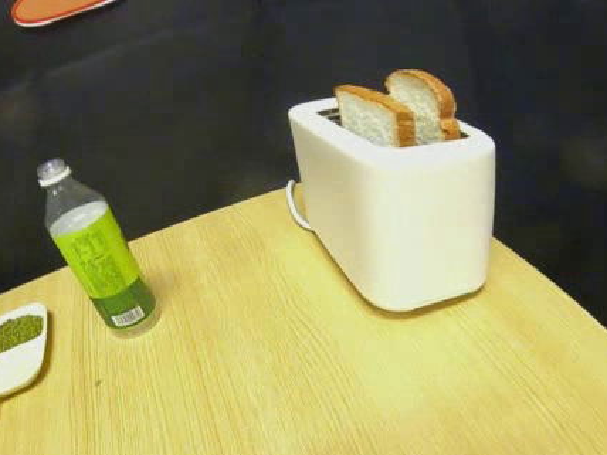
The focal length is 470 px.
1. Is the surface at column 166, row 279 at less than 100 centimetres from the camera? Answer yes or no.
Yes
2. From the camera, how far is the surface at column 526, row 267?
43.3 centimetres
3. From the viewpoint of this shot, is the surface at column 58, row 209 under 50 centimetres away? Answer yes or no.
Yes
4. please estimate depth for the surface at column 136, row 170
62.3 centimetres
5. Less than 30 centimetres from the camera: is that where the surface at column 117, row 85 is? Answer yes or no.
No
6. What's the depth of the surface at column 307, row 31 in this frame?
63.0 centimetres
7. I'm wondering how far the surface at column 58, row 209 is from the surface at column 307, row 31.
47.1 centimetres
